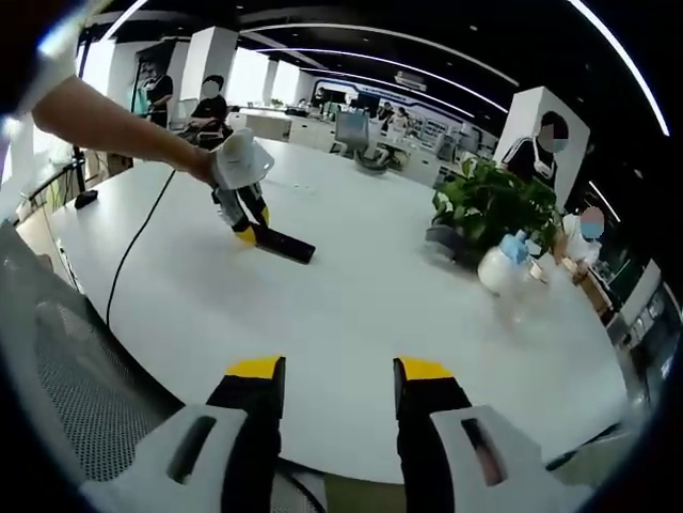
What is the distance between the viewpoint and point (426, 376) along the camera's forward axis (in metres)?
0.089

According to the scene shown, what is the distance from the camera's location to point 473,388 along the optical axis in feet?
0.828

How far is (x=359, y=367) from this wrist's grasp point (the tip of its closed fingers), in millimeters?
158

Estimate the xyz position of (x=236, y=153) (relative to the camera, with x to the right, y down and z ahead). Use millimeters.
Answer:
(-127, -127, 235)

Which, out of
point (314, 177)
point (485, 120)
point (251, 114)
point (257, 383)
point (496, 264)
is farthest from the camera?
point (485, 120)

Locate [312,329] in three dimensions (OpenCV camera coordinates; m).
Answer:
(-0.038, 0.098, 0.291)

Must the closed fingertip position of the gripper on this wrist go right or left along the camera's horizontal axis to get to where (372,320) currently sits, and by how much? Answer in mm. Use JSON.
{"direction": "right", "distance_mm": 39}

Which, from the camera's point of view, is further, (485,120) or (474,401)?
(485,120)

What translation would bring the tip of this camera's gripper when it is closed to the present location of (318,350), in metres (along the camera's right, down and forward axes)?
(-0.039, 0.064, 0.142)

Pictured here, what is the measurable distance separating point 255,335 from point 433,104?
548.8cm

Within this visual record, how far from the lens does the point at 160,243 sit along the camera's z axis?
33.5cm

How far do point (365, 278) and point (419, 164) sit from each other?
2.604 meters

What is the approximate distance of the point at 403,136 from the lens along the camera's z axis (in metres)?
2.990

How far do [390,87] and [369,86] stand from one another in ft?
1.545

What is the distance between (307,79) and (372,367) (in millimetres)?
5957

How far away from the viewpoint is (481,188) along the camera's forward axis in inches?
18.23

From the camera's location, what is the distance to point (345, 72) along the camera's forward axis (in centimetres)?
398.3

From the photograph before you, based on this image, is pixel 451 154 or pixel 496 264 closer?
pixel 496 264

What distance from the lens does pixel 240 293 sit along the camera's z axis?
307 millimetres

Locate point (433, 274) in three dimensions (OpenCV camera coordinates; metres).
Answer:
(0.207, 0.038, 0.466)

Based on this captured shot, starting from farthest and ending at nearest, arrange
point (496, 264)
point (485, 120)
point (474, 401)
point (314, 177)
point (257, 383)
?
point (485, 120), point (314, 177), point (496, 264), point (474, 401), point (257, 383)

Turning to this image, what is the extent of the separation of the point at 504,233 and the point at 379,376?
46.1 centimetres

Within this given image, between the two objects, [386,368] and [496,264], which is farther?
[496,264]

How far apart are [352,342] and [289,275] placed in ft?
0.497

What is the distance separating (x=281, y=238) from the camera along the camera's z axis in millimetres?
400

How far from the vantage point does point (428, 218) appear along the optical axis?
0.730 m

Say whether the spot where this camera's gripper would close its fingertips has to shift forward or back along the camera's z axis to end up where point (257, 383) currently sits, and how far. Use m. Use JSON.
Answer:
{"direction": "back", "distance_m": 0.042}
